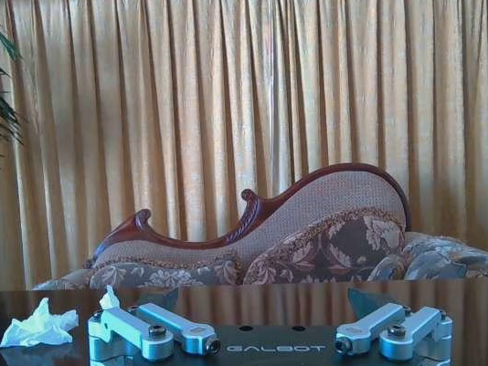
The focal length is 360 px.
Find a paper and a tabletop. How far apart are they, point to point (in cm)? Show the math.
Paper: at (38, 325), depth ≈ 44.8 cm
Tabletop: at (470, 356), depth ≈ 37.6 cm
Difference across the image ≈ 49.9 cm
Depth difference = 44.8 - 37.6 = 7.2 cm
Straight-line distance = √(difference across the image² + depth difference²) = √(49.9² + 7.2²) = 50.4 cm
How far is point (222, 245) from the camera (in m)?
1.857
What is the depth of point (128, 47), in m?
2.362
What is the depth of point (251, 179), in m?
2.340
